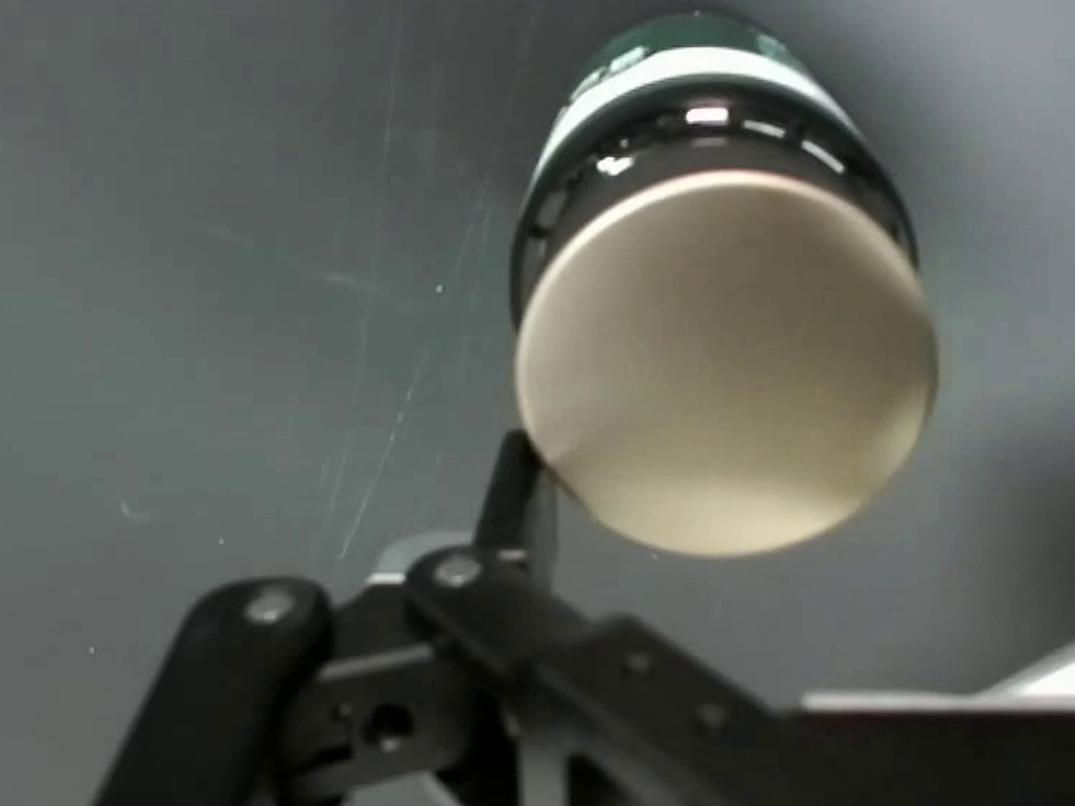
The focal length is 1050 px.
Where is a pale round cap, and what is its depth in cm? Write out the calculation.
Pixel: (728, 366)
Edge pixels: (577, 495), (880, 228)
Span in the image = √((880 − 577)² + (495 − 228)²) = 404 px
Real span ≈ 5.5 cm
Distance from the camera = focal length × real span ÷ span in the image = 1050 × 5.5 ÷ 404 = 14.3 cm
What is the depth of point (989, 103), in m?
0.23
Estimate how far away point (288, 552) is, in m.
0.29
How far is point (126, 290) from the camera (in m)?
0.26
